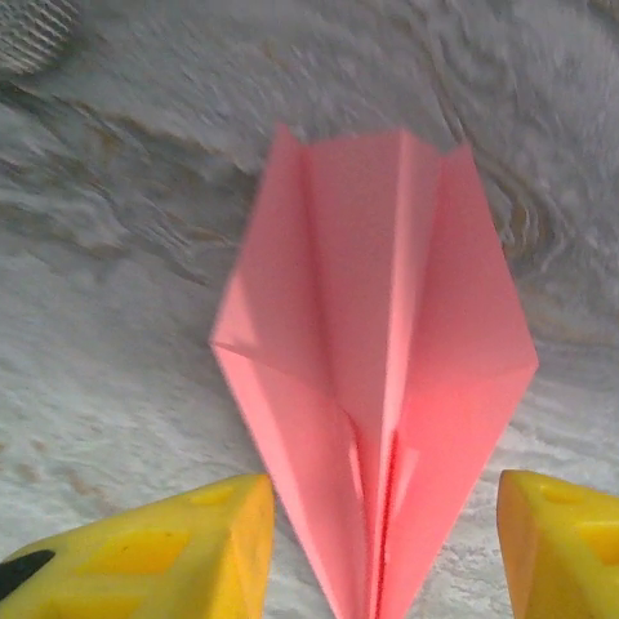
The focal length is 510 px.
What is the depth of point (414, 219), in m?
0.171
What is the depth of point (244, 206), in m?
0.206
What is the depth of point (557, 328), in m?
0.222
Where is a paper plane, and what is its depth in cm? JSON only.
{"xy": [378, 375], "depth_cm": 16.9}
